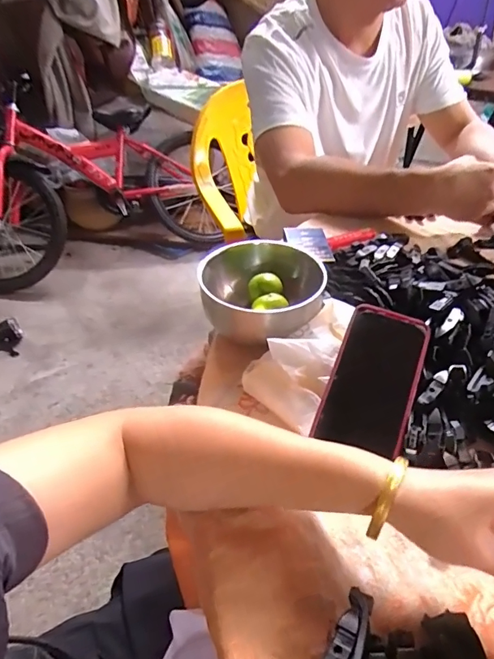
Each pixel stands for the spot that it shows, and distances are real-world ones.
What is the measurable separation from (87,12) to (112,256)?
0.75 meters

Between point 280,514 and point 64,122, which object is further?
point 64,122

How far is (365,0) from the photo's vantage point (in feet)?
2.70

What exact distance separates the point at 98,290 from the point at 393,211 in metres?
1.32

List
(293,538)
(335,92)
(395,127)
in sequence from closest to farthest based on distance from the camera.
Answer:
(293,538) → (335,92) → (395,127)

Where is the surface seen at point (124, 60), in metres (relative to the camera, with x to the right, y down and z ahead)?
(-0.398, -0.902, 1.638)

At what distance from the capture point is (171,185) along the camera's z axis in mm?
1748

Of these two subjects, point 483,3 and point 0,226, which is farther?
point 483,3

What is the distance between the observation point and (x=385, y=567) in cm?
29.3

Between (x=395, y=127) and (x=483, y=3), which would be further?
(x=483, y=3)

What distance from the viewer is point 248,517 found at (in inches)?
12.70

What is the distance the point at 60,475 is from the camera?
0.29 metres

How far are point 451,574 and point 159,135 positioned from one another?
5.702 feet

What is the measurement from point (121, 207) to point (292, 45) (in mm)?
1137

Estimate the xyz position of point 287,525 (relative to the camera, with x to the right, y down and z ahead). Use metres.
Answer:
(0.031, 0.149, 0.316)

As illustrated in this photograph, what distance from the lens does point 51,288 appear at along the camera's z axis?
1.70 metres

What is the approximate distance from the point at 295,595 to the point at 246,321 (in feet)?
0.76

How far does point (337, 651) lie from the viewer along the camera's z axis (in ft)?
0.78

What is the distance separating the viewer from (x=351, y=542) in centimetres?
30.9

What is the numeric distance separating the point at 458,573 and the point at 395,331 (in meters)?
0.24

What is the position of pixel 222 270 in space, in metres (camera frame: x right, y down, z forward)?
(-0.023, -0.060, 0.478)

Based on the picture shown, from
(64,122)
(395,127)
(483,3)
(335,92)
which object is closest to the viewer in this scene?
(335,92)

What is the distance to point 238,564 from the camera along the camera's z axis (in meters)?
0.30
